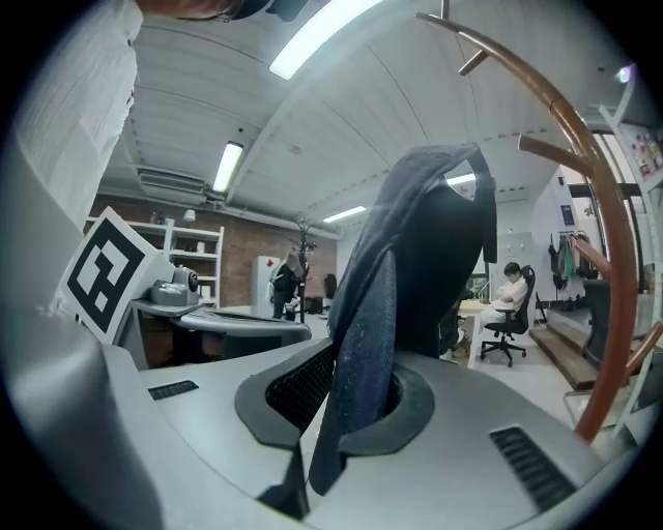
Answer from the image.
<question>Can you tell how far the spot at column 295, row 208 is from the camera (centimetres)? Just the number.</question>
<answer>391.1</answer>
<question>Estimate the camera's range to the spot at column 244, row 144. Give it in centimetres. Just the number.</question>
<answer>169.6</answer>
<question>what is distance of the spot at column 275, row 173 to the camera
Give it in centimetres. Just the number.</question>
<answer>247.8</answer>
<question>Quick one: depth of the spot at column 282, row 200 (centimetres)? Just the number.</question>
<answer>343.7</answer>
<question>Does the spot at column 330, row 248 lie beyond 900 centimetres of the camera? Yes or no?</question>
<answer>no</answer>
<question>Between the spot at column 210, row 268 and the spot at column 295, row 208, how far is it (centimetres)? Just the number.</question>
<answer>250.7</answer>
